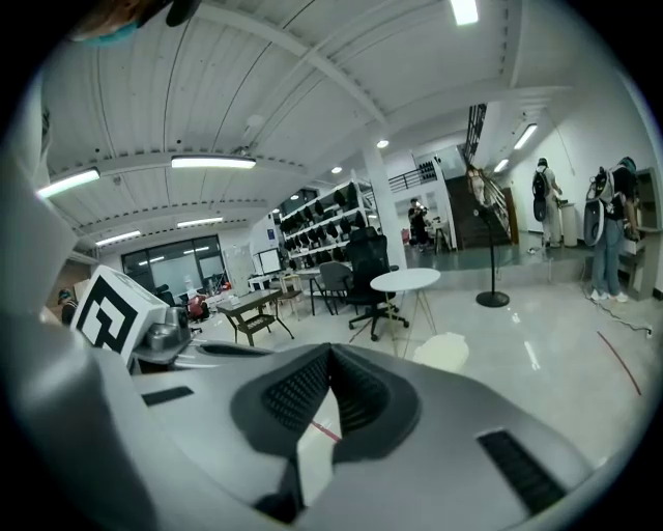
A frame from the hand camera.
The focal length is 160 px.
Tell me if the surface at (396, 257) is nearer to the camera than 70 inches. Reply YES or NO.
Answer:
NO
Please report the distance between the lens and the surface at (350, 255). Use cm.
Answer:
193.7
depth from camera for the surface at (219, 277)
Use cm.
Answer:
470.4
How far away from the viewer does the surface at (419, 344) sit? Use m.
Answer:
1.193
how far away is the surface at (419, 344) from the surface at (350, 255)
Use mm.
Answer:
1238
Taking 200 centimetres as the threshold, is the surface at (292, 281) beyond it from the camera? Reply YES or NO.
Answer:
YES
